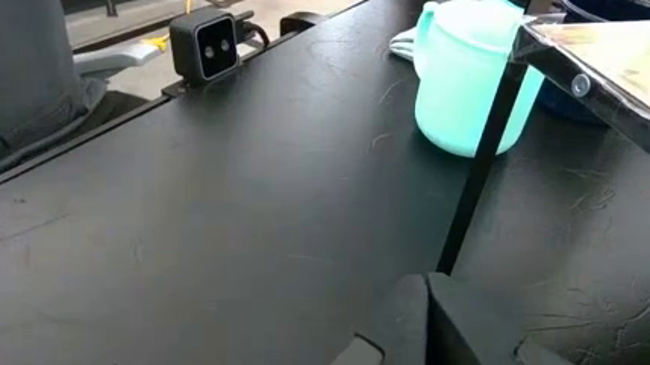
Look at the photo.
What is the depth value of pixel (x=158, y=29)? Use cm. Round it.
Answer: 234 cm
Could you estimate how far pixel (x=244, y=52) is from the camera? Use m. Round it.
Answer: 0.48 m
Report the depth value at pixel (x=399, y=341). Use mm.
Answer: 69 mm
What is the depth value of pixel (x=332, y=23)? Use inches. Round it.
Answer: 21 in
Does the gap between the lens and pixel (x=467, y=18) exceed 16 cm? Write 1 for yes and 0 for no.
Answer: 1
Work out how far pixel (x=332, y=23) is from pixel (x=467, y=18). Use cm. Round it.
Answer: 22 cm
